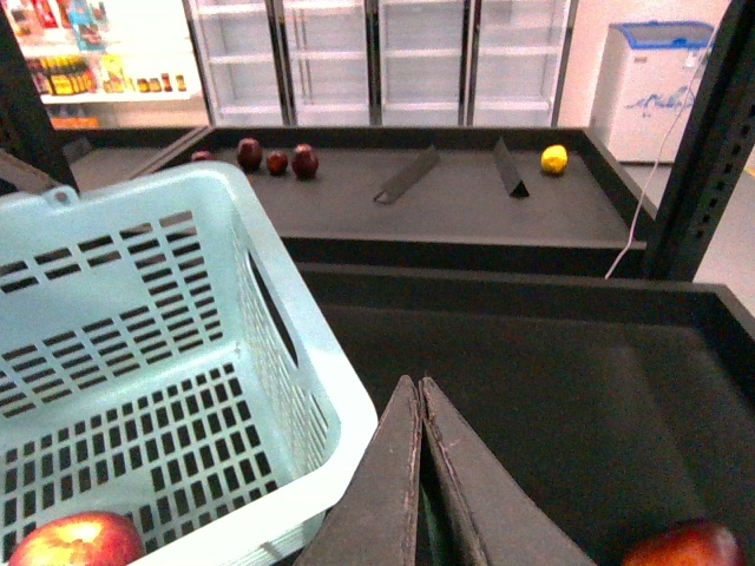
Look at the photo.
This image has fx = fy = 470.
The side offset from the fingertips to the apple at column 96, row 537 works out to 19.3 cm to the left.
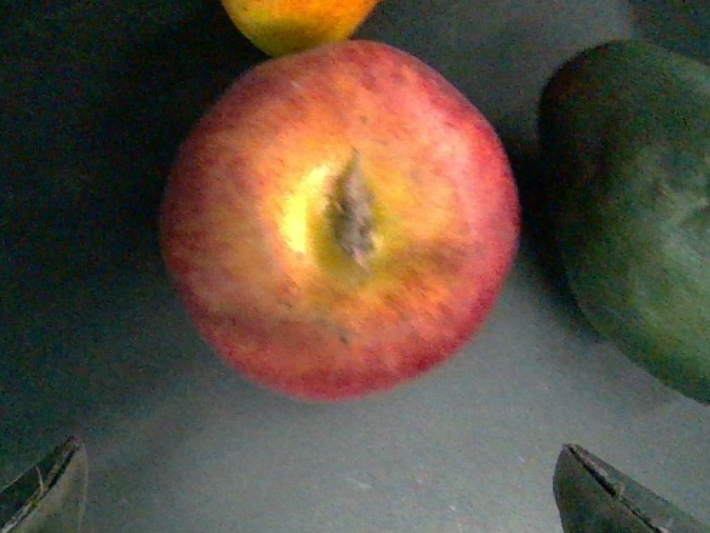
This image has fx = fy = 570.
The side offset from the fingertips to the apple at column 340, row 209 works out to 0.3 cm to the right.
